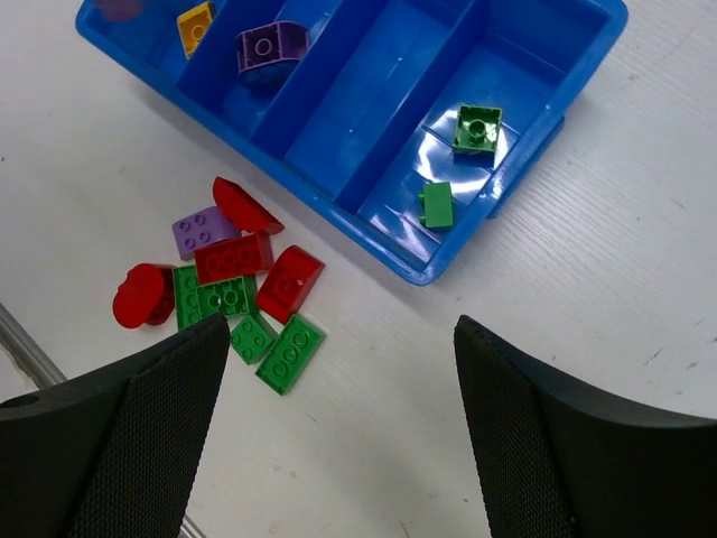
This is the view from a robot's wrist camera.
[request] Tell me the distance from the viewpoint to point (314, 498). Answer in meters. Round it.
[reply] approximately 0.37 m
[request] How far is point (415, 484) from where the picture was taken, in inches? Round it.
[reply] approximately 14 in
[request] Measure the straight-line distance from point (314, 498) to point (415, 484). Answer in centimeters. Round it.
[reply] approximately 9 cm
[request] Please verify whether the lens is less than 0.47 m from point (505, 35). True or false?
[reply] true
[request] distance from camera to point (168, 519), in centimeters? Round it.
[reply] approximately 10 cm
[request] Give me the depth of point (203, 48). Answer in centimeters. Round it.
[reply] approximately 34 cm
